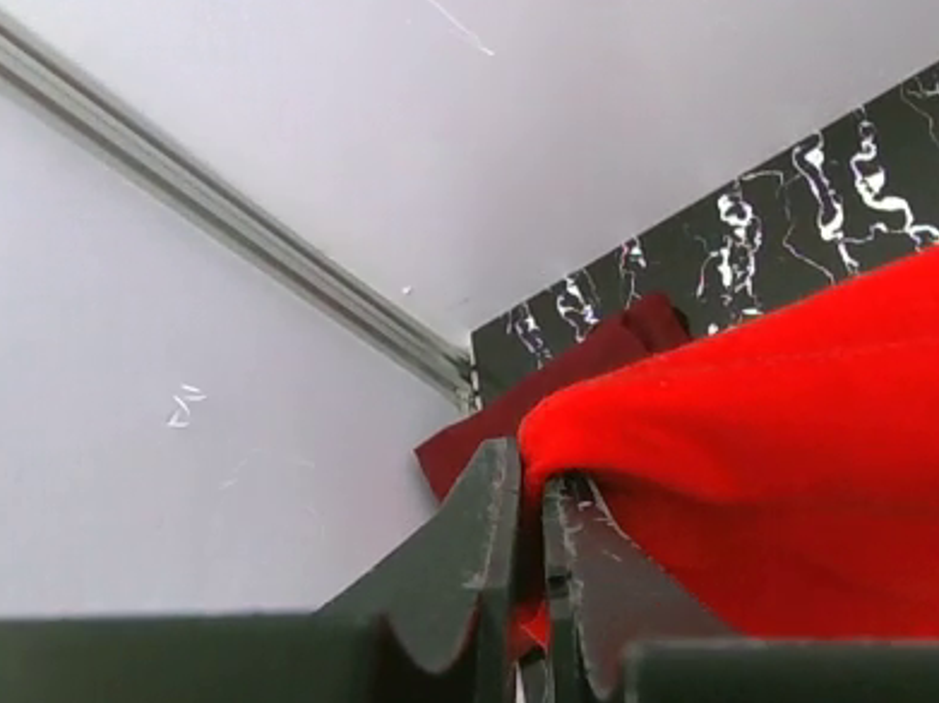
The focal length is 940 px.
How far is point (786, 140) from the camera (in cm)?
77.1
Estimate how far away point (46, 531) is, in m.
0.471
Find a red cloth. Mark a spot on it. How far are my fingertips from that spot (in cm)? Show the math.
Where the fingertips would meet: pixel (536, 464), depth ≈ 14.9 cm
Red cloth: pixel (649, 327), depth ≈ 72.9 cm
Ahead = object depth - fingertip depth = 72.9 - 14.9 = 58.0 cm
Right of the fingertips ≈ 8.0 cm
Down from the fingertips ≈ -3.1 cm
Distance = sqrt(ahead^2 + right^2 + down^2) = sqrt(58.0^2 + 8.0^2 + (-3.1)^2) = 58.6 cm
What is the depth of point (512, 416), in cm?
75.4
